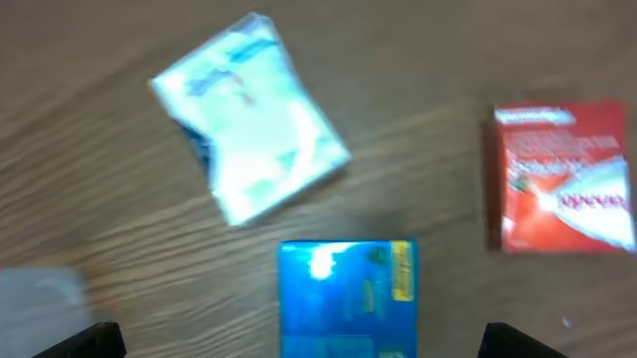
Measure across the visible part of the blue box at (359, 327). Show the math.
Physical size: about 7.9 cm
Endpoints: (281, 329), (415, 327)
Apparent size = sqrt((415 - 281)^2 + (329 - 327)^2) = 134 px
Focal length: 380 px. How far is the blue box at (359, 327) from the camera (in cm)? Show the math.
Distance from the camera = focal length * physical size / apparent size = 380 * 7.9 / 134 = 22.4 cm
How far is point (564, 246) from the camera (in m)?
0.21
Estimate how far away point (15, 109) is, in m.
0.29
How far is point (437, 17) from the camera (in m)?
0.26
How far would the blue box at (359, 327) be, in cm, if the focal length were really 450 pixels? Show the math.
Distance from the camera = focal length * physical size / apparent size = 450 * 7.9 / 134 = 26.5 cm
